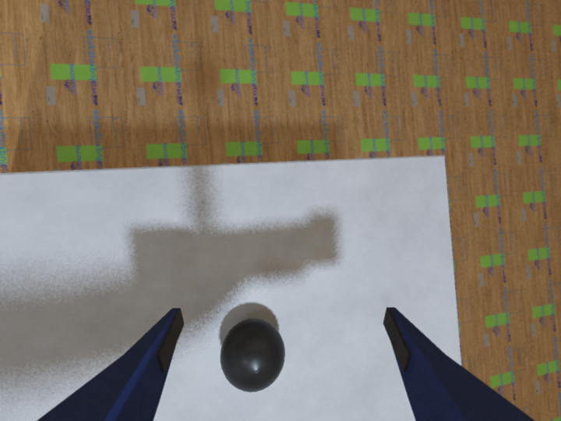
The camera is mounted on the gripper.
gripper to the ball at [252, 355]: go left or go right? Return JSON.
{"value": "left"}

What distance lies between the spot at pixel [142, 196] and the tips of the gripper (metres)? Return JSON.
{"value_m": 0.177}

In gripper-forward terms, how far away is the ball at [252, 355] from the tips (metres)? Return JSON.
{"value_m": 0.033}

